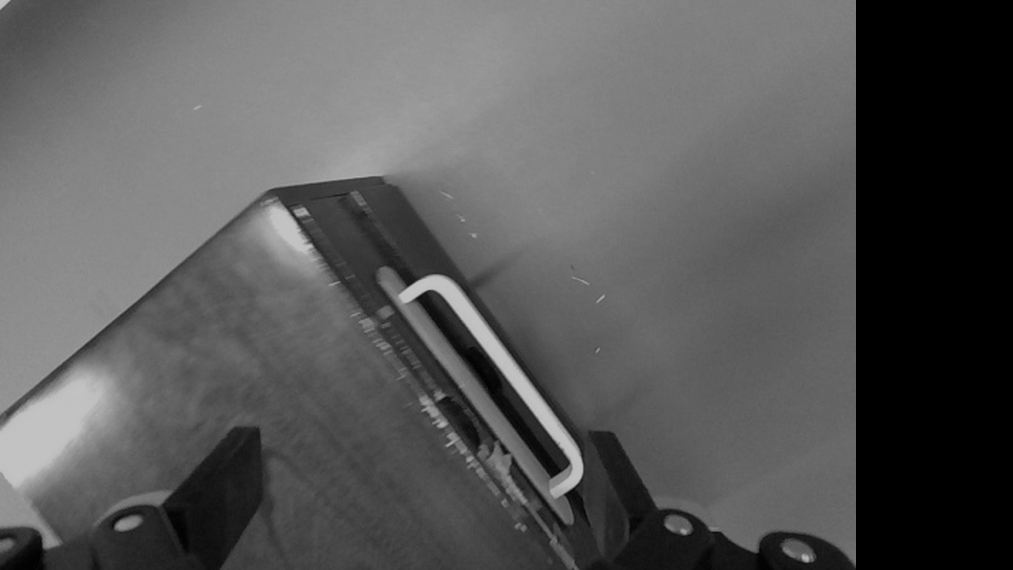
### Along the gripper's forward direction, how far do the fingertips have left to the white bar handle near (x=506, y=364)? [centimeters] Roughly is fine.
18 centimeters

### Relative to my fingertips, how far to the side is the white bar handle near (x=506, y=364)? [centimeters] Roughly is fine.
4 centimeters right

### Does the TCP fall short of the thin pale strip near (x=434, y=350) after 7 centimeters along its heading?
yes

